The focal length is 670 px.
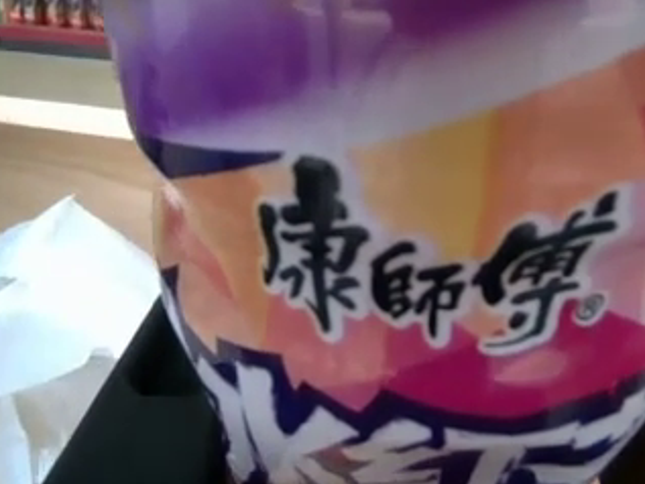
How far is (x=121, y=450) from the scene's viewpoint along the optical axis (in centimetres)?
7.6

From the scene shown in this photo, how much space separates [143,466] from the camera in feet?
0.24

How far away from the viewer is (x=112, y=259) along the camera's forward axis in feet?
1.09

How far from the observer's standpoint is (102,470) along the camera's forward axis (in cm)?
7.3
